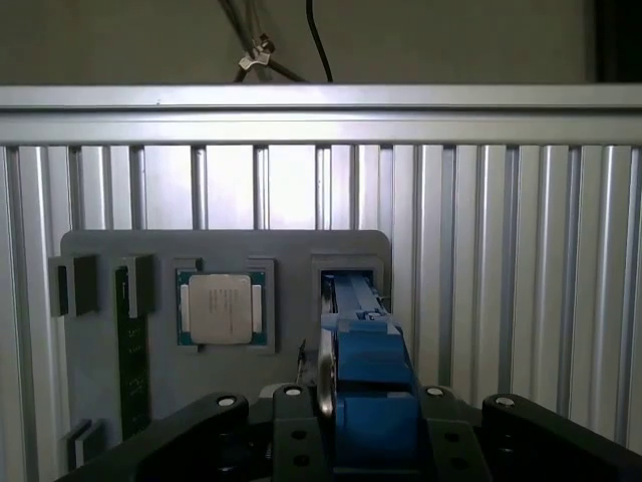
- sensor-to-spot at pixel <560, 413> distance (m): 0.259
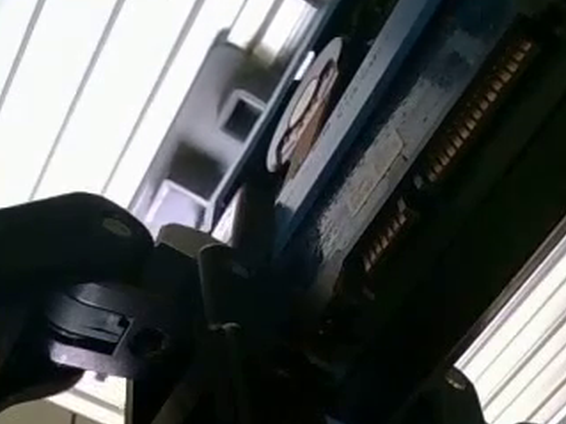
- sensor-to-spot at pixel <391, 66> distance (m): 0.128
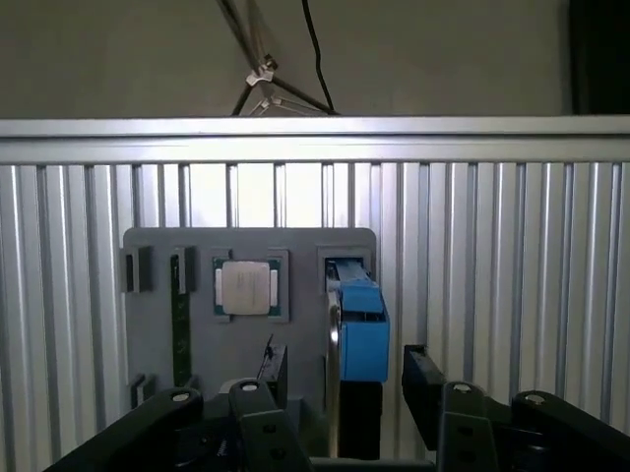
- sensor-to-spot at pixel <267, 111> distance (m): 0.982
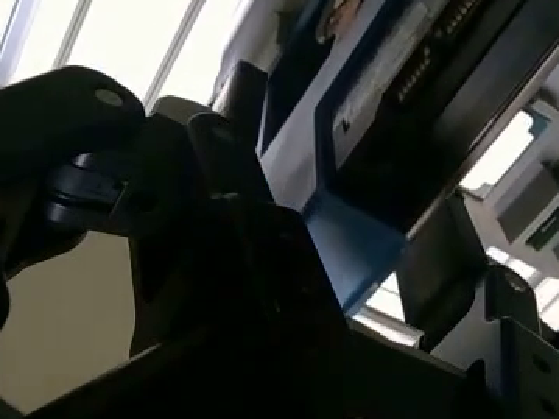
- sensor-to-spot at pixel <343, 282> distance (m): 0.122
